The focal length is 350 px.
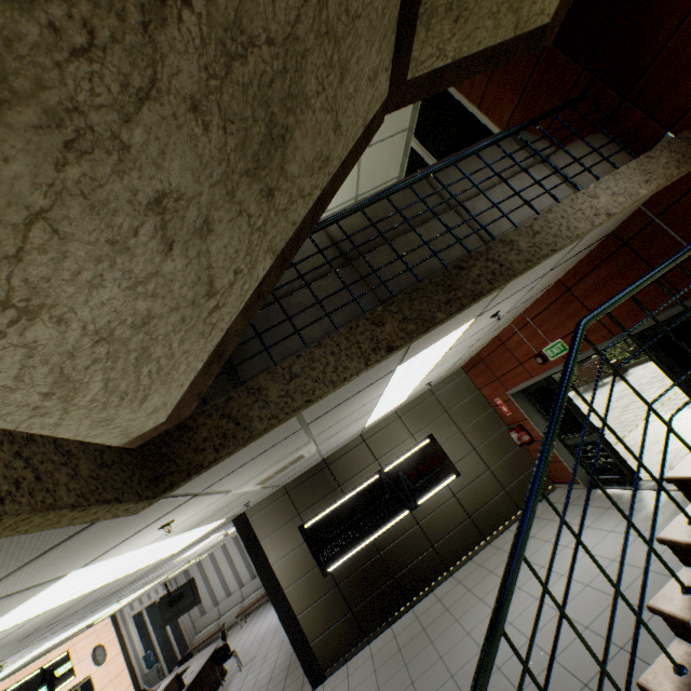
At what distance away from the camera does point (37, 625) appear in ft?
12.6

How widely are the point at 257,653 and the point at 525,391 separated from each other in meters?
10.7

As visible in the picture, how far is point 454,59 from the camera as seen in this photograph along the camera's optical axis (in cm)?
296

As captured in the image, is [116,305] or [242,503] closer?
[116,305]

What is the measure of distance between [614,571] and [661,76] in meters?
5.30

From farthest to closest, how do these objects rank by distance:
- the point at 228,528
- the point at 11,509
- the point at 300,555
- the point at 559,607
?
the point at 228,528 > the point at 300,555 > the point at 559,607 > the point at 11,509

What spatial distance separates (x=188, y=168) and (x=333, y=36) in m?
1.14

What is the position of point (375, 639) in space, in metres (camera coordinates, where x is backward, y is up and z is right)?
(-6.50, -5.54, 0.56)

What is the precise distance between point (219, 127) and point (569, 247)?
10.4ft

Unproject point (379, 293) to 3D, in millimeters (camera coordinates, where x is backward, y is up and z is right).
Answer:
(-2684, 407, 264)

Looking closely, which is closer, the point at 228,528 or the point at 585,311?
the point at 585,311

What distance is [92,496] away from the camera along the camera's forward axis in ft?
4.49

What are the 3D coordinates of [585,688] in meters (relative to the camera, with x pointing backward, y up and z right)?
(-3.20, -3.17, 2.22)

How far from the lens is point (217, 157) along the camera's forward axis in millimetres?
1339

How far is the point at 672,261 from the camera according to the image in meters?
2.38

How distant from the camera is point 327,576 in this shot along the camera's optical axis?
6891mm

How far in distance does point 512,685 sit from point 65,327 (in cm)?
528

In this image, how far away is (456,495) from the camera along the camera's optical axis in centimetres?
750

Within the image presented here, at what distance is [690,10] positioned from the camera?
2.61m

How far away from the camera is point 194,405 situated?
206 cm

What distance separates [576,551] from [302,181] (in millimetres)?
2500

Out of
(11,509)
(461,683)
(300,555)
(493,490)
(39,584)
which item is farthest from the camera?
(493,490)

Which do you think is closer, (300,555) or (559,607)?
(559,607)
